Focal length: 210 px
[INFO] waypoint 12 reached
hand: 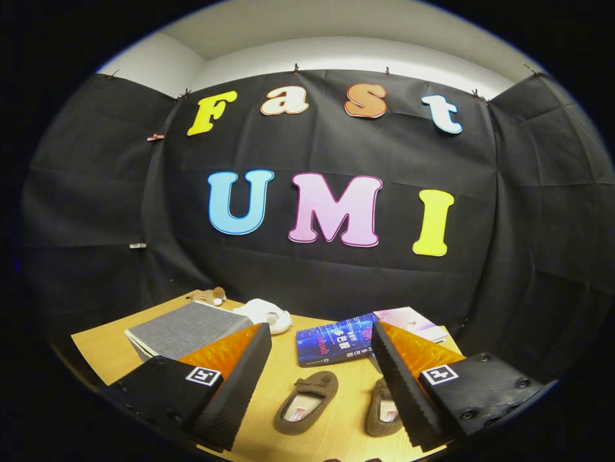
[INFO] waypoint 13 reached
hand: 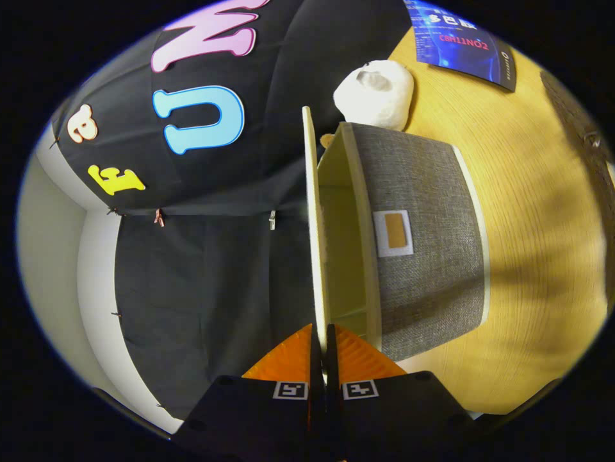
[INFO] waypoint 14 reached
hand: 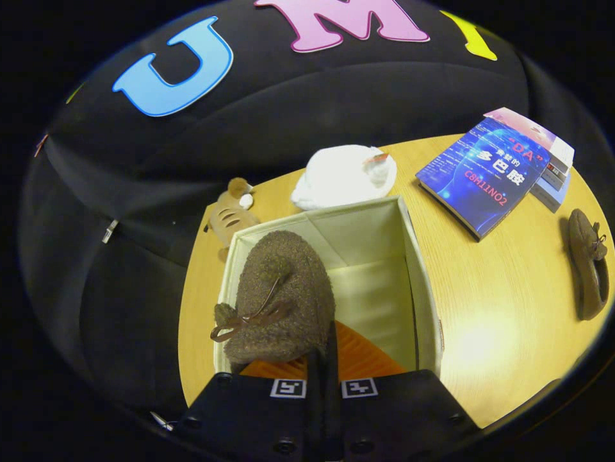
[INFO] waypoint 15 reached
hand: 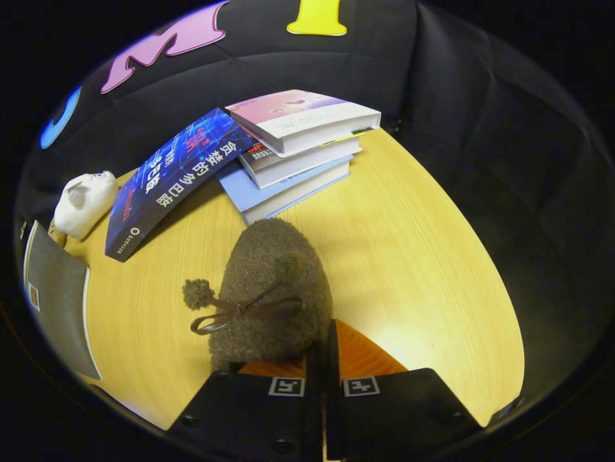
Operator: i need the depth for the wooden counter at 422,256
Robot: 0.196 meters.
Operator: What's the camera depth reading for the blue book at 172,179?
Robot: 0.206 meters.
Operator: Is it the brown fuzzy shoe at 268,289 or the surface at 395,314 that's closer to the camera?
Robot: The brown fuzzy shoe at 268,289.
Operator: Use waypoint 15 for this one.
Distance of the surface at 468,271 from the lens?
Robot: 0.175 meters.
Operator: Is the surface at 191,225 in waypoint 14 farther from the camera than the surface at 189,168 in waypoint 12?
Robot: No.
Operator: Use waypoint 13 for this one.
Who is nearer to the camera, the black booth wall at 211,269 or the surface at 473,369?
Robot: The surface at 473,369.
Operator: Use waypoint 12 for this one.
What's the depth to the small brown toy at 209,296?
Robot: 0.842 meters.
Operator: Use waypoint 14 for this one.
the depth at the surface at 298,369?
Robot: 0.078 meters.
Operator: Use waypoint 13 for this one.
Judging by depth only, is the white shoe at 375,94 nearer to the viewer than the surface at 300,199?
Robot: Yes.
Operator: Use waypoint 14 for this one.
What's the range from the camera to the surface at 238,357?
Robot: 0.090 meters.
